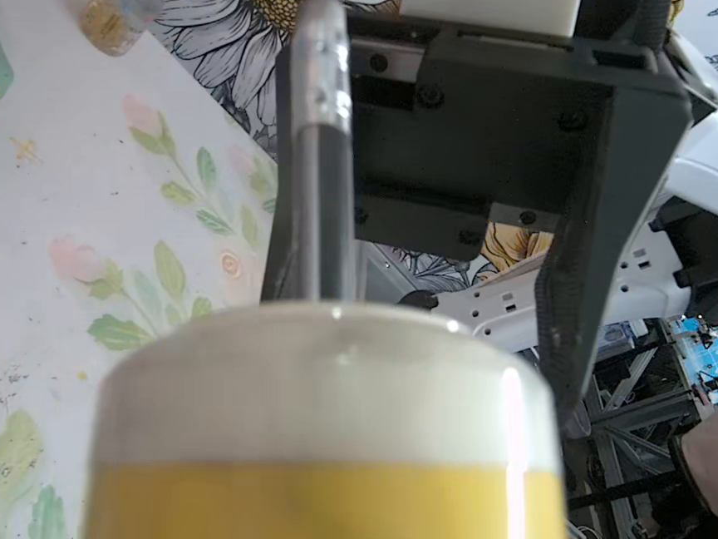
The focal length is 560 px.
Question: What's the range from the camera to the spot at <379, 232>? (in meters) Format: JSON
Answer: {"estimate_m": 0.206}

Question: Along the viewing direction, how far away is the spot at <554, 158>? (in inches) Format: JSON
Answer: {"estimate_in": 6.9}

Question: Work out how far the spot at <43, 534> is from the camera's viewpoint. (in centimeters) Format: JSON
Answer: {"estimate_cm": 31.6}

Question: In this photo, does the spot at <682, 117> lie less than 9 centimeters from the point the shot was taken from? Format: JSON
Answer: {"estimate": false}

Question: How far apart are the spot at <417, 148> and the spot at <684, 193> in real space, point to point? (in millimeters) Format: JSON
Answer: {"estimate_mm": 250}

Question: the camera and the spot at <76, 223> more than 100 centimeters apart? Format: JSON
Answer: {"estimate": false}

